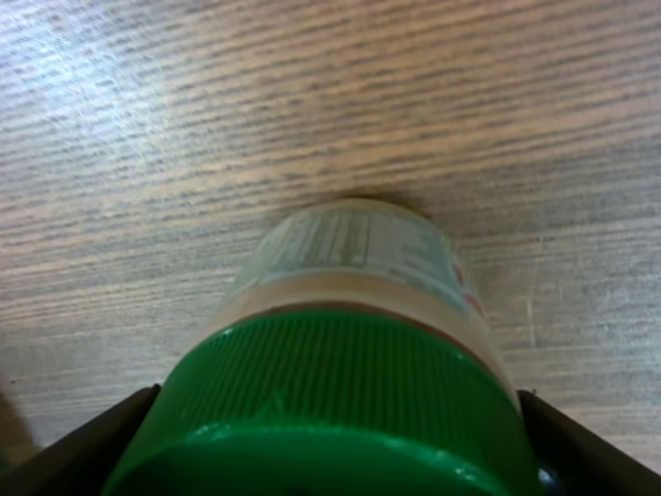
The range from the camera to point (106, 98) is twelve centimetres.
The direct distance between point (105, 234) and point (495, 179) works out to twelve centimetres.
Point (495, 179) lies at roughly twelve centimetres from the camera.
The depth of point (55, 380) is seventeen centimetres.
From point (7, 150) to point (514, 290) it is sixteen centimetres.
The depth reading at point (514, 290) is thirteen centimetres.
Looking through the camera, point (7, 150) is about thirteen centimetres away.
